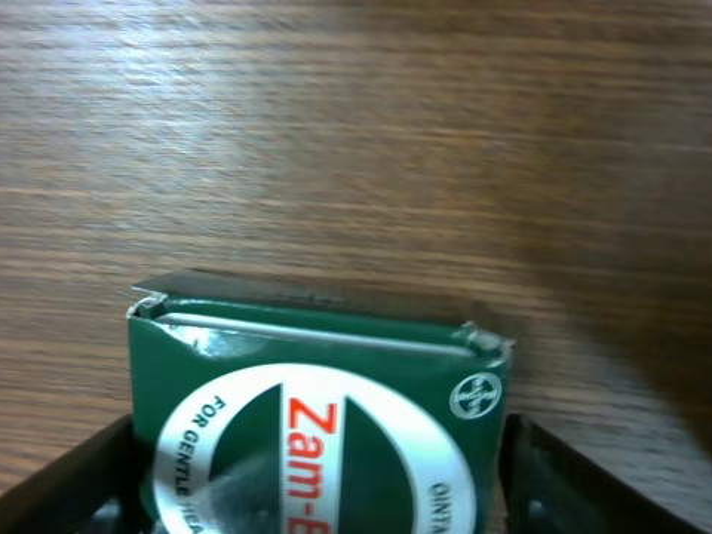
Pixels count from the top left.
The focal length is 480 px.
Query: In the actual world, the point at (393, 111) is how far from the point at (73, 100) (centimetres)? Round it. Tell me briefly.
Result: The straight-line distance between the point at (393, 111) and the point at (73, 100) is 7 cm.
Query: How far from the camera would you say the point at (545, 335) is (centimetres)? Round it. Tell me briefly.
Result: From the viewpoint of this photo, the point at (545, 335) is 10 cm away.
Query: is the point at (272, 478) further away than 10 cm from cam
Return a boolean.
Result: false
Query: For this image, is the point at (393, 111) less than 20 cm away from the camera? Return a boolean.
Result: true
